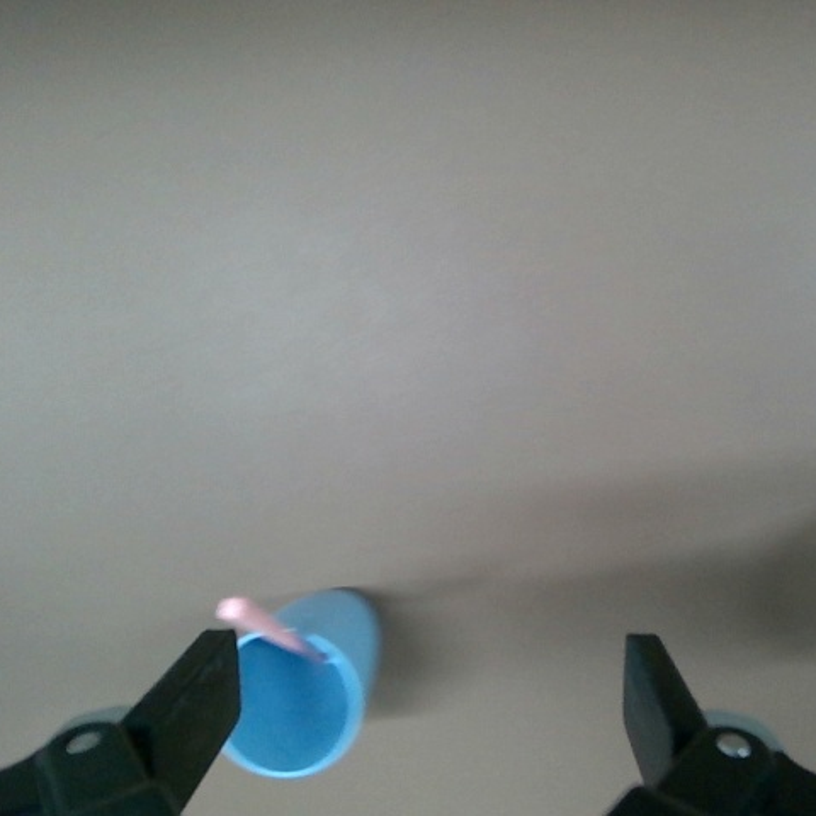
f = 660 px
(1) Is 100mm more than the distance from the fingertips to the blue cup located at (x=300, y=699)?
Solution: no
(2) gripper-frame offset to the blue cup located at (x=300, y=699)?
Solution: 93mm to the left, 132mm down, 203mm forward
